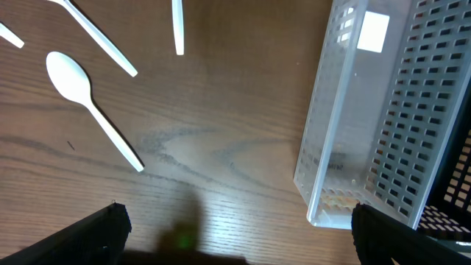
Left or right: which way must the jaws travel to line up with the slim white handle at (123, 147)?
Left
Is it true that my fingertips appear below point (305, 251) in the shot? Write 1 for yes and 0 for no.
0
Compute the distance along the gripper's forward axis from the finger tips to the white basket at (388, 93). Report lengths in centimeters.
Approximately 24.0 cm
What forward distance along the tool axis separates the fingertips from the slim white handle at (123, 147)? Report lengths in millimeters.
Approximately 188 mm
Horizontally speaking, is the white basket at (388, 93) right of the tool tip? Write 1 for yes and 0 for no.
1
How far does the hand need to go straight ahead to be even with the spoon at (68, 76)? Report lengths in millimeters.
Approximately 203 mm
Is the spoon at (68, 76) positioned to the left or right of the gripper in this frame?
Left
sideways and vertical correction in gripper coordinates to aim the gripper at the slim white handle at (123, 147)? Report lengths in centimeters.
Left 14.2 cm, down 7.5 cm
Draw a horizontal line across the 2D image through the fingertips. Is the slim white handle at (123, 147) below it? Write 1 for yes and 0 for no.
0
